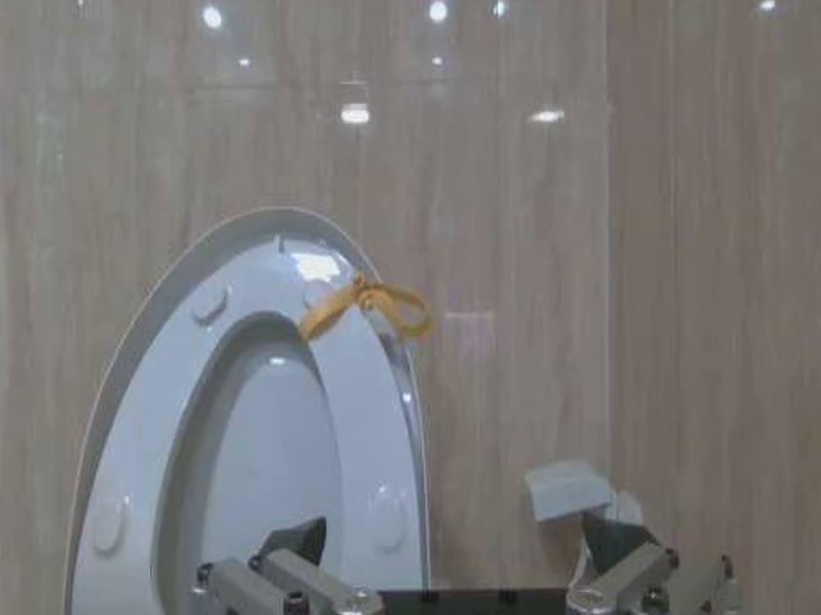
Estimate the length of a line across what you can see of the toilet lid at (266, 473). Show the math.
Physical span ≈ 39.1 cm
Edge pixels: (78, 476), (424, 472)
Span in the image = √((424 − 78)² + (476 − 472)²) = 346 px
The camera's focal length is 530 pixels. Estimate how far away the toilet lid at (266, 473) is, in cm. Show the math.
Depth = focal length × physical span ÷ span in the image = 530 × 39.1 ÷ 346 = 59.9 cm
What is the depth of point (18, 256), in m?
0.911
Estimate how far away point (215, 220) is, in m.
0.909
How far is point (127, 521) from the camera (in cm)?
56.7
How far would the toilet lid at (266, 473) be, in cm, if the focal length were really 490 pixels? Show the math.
Depth = focal length × physical span ÷ span in the image = 490 × 39.1 ÷ 346 = 55.4 cm
